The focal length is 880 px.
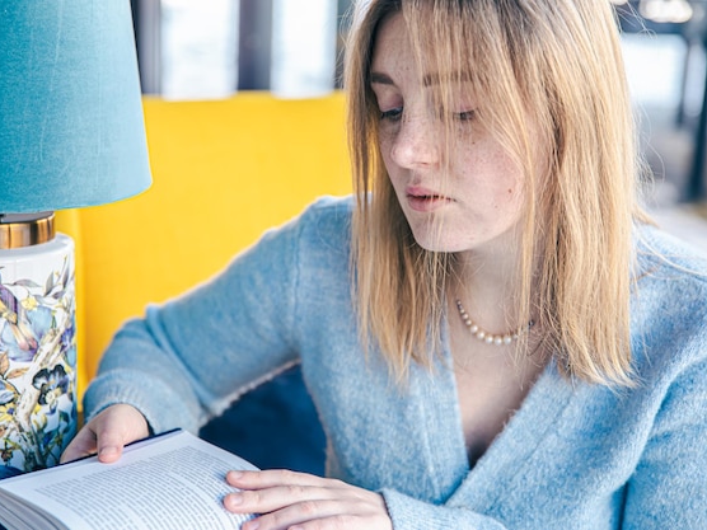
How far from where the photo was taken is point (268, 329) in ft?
3.74

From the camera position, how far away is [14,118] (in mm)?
737

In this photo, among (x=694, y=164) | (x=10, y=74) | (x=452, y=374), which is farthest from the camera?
(x=694, y=164)

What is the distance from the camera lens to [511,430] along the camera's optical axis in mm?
979

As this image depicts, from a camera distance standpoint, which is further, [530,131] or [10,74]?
[530,131]

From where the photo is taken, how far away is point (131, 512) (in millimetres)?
727

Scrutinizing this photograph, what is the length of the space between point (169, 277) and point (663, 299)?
879 millimetres

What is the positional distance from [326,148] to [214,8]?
211 centimetres

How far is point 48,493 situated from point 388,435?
0.43 metres

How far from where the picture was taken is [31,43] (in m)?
0.74

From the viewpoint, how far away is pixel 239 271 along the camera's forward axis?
114 cm

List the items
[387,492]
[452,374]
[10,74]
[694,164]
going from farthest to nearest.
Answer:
[694,164]
[452,374]
[387,492]
[10,74]

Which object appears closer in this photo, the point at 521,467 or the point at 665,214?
the point at 521,467

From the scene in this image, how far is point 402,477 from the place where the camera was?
1.04 m

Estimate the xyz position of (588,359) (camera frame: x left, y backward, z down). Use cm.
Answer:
(-25, -94, 10)

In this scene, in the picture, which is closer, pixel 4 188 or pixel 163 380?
pixel 4 188

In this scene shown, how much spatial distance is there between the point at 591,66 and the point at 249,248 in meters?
0.51

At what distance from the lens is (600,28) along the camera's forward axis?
0.87m

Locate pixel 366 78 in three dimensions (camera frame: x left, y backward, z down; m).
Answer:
(-0.01, -0.99, -0.21)

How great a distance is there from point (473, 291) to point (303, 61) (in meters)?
3.00

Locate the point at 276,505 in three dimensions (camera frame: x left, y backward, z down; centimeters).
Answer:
(7, -80, 22)

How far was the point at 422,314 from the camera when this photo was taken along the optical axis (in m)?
1.06

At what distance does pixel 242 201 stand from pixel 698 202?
164 cm
